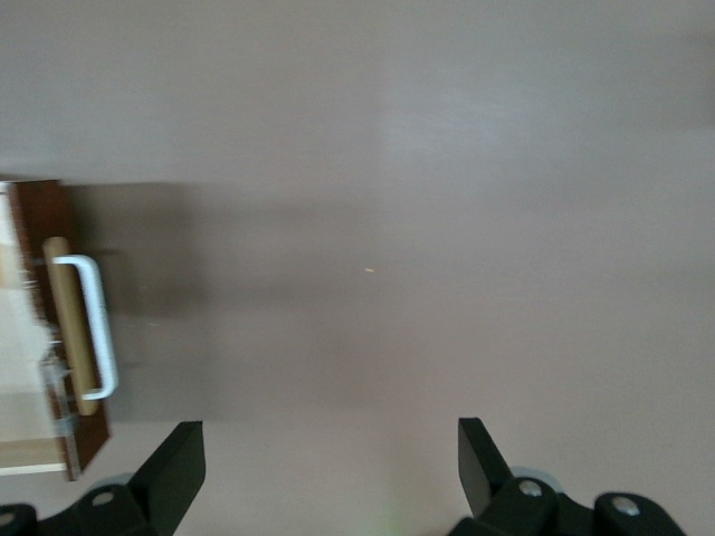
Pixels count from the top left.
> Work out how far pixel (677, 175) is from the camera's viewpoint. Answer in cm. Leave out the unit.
53.2
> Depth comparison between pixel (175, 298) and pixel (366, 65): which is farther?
pixel (175, 298)
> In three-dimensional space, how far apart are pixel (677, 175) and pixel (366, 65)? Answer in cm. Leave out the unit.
40.7
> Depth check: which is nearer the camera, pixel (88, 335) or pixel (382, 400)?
pixel (88, 335)
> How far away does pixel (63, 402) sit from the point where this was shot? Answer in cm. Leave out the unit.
47.7
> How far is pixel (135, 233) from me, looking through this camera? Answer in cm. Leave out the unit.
57.8
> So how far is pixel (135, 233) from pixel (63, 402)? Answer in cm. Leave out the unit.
22.3
